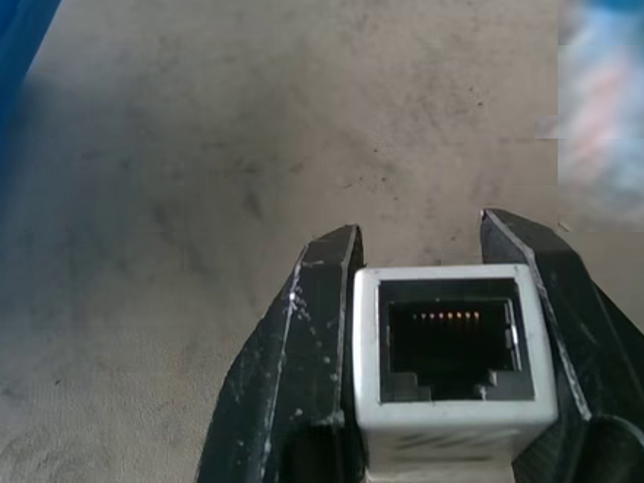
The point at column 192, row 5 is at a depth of 160 millimetres.
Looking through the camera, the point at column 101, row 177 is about 128 millimetres away.
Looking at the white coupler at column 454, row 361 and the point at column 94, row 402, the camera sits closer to the white coupler at column 454, row 361.
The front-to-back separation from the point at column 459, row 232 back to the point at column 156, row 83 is 27 millimetres.
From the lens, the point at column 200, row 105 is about 139 millimetres away.
